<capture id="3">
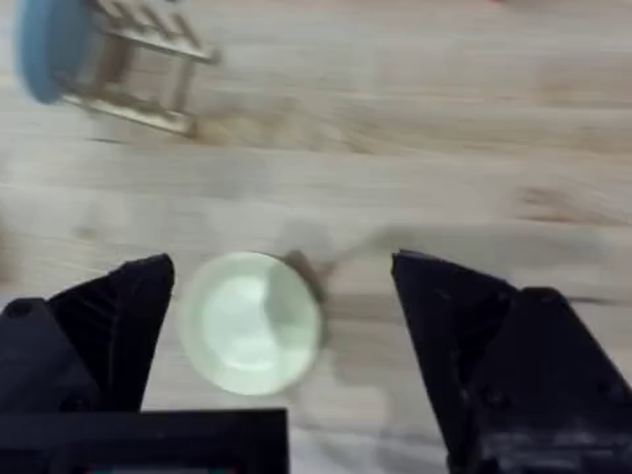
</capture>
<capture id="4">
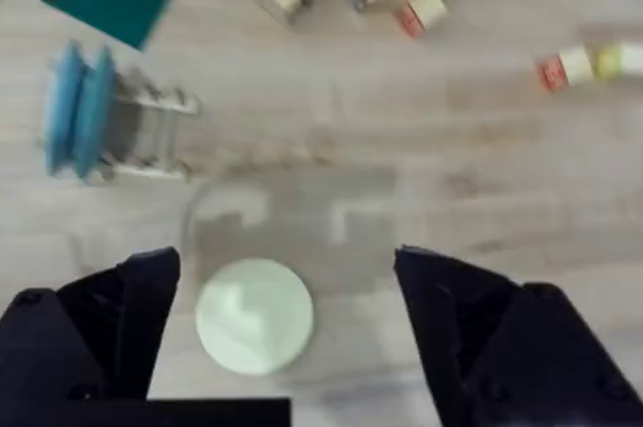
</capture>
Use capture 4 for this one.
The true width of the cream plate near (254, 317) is 11.8 cm.
